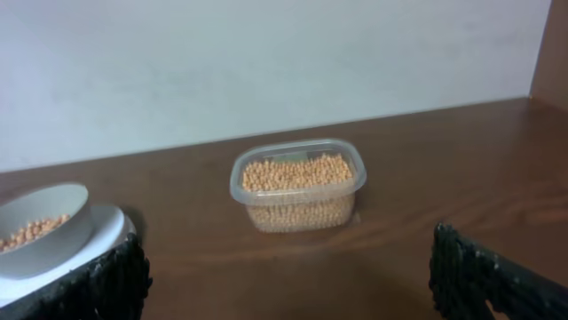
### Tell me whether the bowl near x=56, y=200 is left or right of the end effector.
left

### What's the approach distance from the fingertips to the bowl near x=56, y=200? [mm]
236 mm

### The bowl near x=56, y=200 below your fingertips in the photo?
no

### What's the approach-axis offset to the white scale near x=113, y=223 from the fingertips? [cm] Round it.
22 cm

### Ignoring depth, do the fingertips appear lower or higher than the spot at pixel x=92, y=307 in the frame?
higher

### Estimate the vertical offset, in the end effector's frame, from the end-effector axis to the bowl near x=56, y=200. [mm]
down by 129 mm

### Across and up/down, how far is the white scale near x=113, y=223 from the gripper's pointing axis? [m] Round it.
left by 0.21 m, down by 0.15 m

